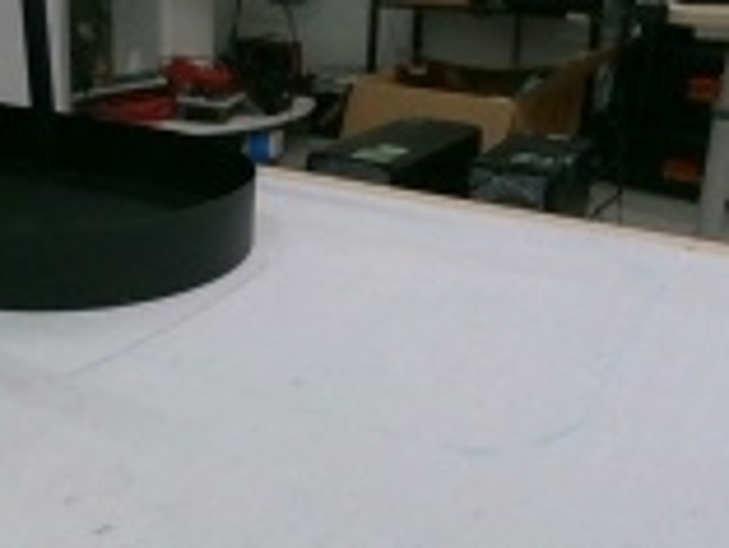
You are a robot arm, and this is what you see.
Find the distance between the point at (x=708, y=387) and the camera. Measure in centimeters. 31.4
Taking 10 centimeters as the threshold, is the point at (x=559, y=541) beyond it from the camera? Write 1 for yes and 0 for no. 1
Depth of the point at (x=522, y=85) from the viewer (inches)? 110.5
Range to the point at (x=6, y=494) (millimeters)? 233
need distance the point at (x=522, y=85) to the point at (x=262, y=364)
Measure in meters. 2.592
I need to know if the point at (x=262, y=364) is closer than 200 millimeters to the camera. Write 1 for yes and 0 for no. 0
